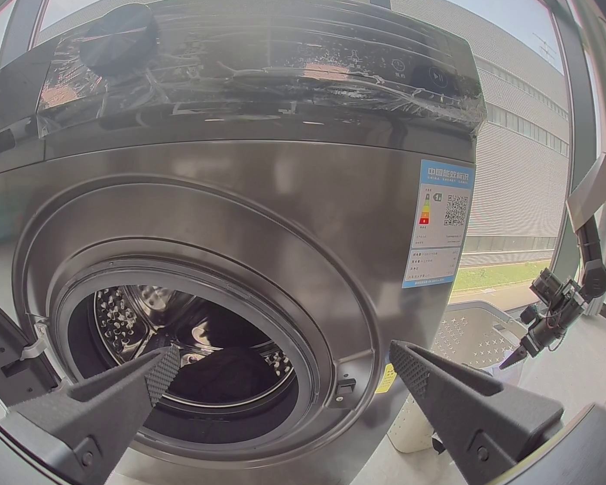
(1) Taking 20 cm as the threshold, is the point at x=227, y=37 beyond it from the camera?
Solution: No.
(2) Depth to the point at x=127, y=70, please. A rough figure will do.
Solution: Approx. 9 cm.
(3) Find the distance between the point at x=371, y=288 and the camera. A rough figure will do.
Solution: Approx. 19 cm.
(4) If you measured from the camera, would the point at x=109, y=261 or the point at x=98, y=83 be closer?
Solution: The point at x=98, y=83.
(5) distance camera the point at x=400, y=91
A rough figure will do.
Solution: Approx. 12 cm.
(6) what is distance of the point at x=273, y=135 to the camera
A rough figure will do.
Solution: Approx. 13 cm.
(7) how far is it the point at x=109, y=261 to the point at x=273, y=135
A rough figure will do.
Solution: Approx. 16 cm.
